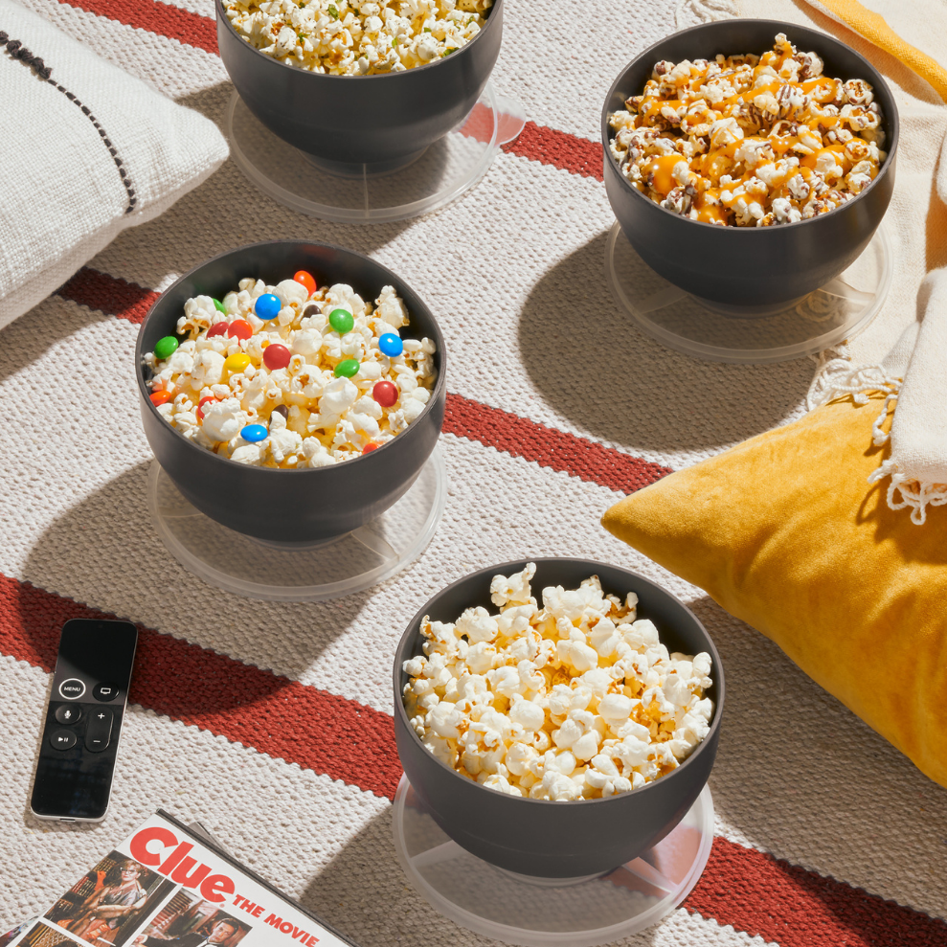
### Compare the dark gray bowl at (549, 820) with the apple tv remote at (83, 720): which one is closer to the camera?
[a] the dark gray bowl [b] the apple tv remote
a

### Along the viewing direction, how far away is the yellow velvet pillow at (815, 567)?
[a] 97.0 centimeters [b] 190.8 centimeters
a

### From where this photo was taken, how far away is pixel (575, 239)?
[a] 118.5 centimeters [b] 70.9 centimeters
a

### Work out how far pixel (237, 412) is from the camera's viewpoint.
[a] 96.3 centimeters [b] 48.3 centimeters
a

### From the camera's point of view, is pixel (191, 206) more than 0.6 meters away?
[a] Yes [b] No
a

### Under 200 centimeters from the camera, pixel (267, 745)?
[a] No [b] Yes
b

